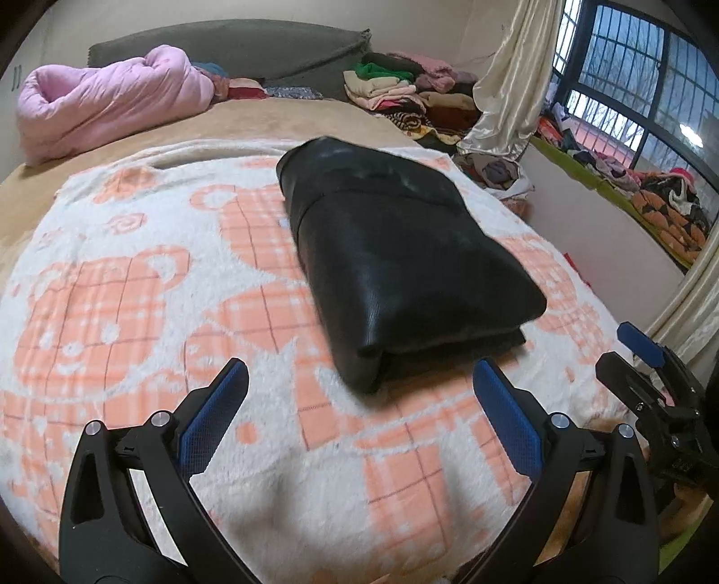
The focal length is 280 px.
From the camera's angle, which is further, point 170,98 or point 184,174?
point 170,98

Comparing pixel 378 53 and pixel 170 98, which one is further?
pixel 378 53

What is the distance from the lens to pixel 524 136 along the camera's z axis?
1455 millimetres

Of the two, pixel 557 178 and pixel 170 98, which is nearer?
pixel 170 98

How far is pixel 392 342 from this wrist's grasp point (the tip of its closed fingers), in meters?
0.04

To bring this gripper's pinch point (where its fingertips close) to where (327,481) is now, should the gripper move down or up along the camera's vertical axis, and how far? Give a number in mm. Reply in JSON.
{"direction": "down", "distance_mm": 92}

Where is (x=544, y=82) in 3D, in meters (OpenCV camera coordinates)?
(1.225, -1.348, 1.133)

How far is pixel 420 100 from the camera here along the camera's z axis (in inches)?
56.28

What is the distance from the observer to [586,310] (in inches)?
14.69

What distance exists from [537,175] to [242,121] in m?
1.78

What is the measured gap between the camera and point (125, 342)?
169 millimetres

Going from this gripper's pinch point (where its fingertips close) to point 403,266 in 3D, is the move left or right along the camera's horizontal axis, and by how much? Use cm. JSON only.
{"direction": "right", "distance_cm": 3.0}

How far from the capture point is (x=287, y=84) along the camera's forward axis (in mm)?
1492

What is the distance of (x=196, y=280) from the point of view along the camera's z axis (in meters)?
0.24

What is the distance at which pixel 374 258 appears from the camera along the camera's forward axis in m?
0.19

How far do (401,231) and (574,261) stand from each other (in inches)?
67.73

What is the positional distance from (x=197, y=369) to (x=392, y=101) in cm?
172.0

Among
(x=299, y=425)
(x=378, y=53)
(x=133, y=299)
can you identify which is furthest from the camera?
(x=378, y=53)

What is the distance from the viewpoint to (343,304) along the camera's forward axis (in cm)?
17.8

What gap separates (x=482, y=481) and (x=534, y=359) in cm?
16.1

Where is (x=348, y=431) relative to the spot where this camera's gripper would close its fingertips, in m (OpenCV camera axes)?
(-0.007, 0.068, 0.046)

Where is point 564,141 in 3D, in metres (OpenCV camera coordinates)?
(1.484, -1.048, 1.389)

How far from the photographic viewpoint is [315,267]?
0.22 m

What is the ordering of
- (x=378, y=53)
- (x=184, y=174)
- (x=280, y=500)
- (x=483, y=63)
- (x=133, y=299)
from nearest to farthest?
(x=280, y=500), (x=133, y=299), (x=184, y=174), (x=378, y=53), (x=483, y=63)

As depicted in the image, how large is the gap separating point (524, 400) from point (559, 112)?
2.58m

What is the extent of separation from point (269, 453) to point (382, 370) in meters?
0.10

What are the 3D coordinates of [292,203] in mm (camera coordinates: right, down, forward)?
(-74, -91, 289)
